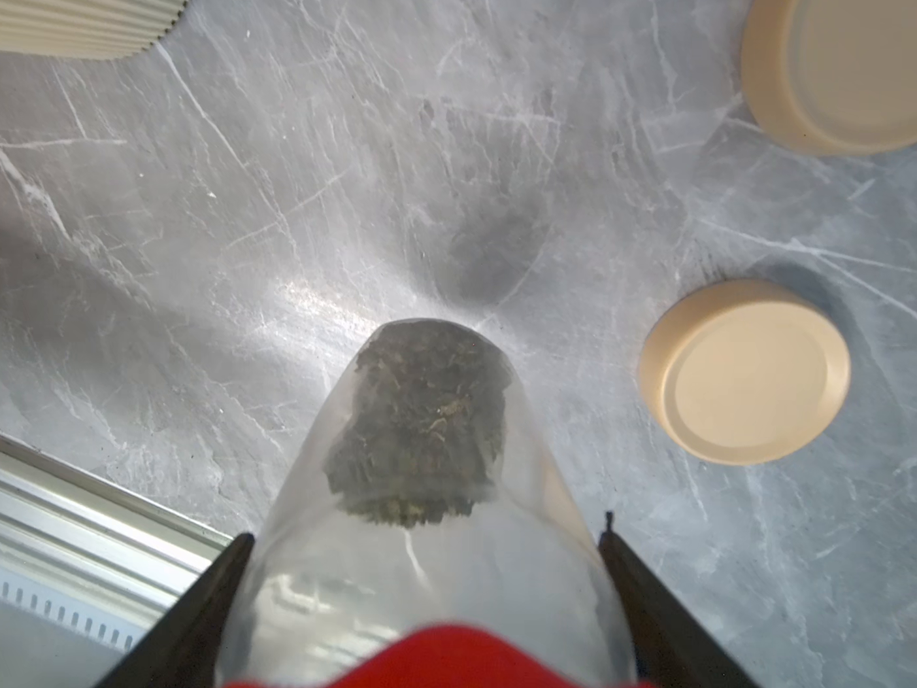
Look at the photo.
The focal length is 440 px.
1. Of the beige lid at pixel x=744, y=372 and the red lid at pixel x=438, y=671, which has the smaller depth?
The red lid.
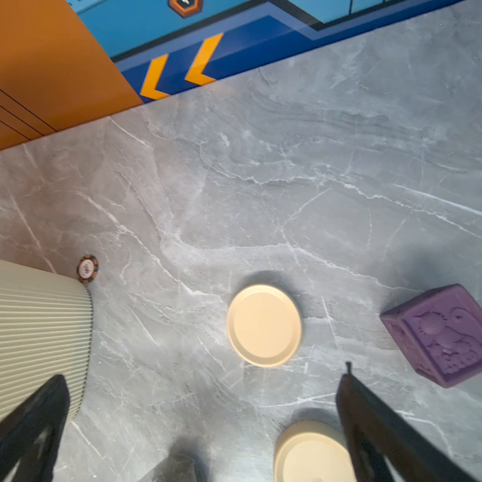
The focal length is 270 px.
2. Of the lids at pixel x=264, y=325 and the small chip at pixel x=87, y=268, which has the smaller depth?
The lids.
